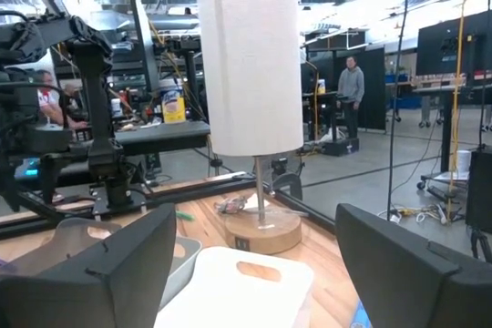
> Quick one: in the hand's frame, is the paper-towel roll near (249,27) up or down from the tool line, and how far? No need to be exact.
up: 9 centimeters
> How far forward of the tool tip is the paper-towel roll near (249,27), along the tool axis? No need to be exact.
33 centimeters
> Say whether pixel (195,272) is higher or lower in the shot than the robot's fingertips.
lower
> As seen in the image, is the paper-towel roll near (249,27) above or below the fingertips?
above
